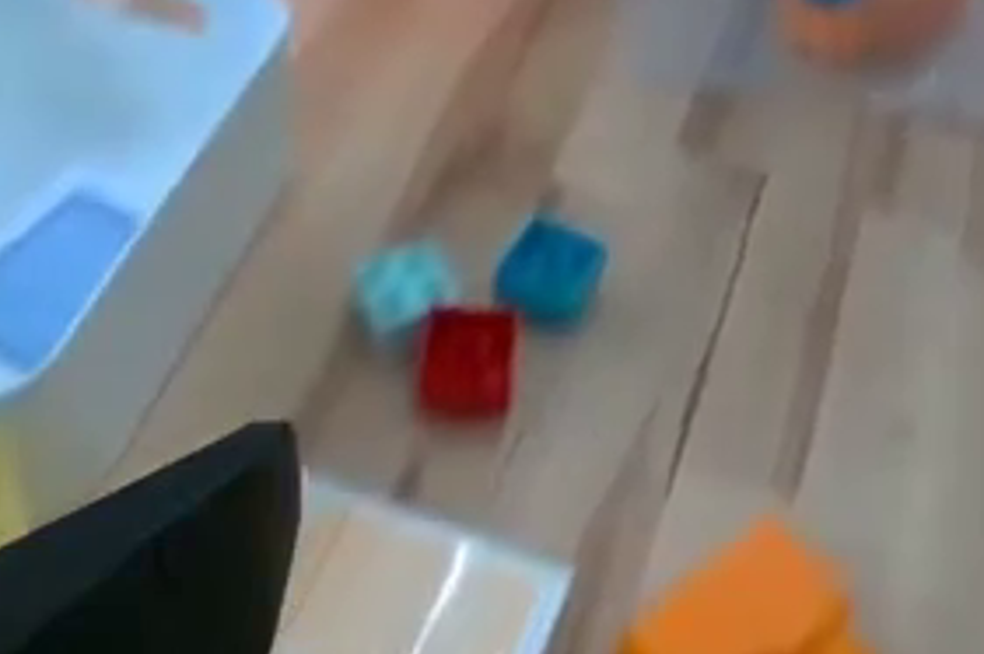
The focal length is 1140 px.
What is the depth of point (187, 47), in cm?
43.6
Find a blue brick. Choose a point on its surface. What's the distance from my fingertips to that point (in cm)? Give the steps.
Where the fingertips would meet: at (702, 465), depth ≈ 11.0 cm
Blue brick: at (555, 260), depth ≈ 42.5 cm
Forward = object depth − fingertip depth = 42.5 − 11.0 = 31.5 cm
Right of the fingertips ≈ -2.6 cm
Down from the fingertips ≈ -2.2 cm
Straight-line distance = √(forward² + right² + down²) = √(31.5² + (-2.6)² + (-2.2)²) = 31.7 cm
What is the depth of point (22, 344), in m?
0.370
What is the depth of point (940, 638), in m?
0.367
